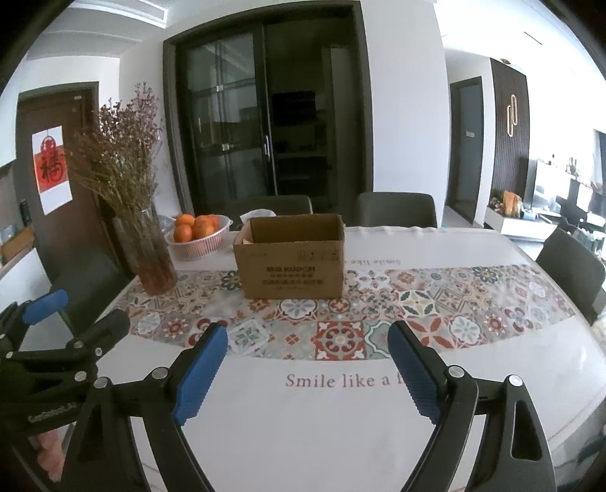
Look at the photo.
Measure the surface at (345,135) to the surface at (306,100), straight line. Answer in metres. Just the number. 0.42
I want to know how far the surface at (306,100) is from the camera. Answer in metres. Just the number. 1.49
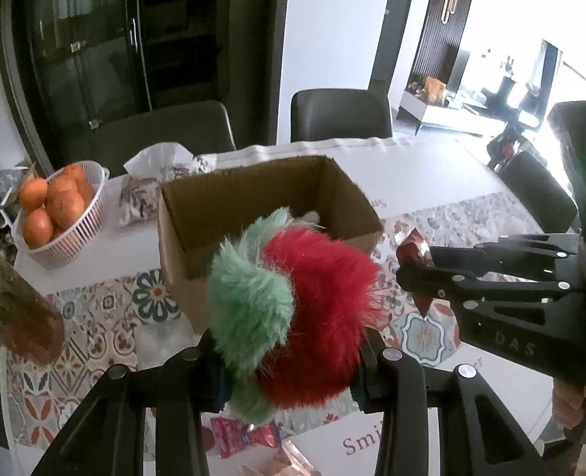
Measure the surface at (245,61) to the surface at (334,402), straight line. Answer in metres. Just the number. 1.64
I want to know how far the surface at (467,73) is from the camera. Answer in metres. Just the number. 2.16
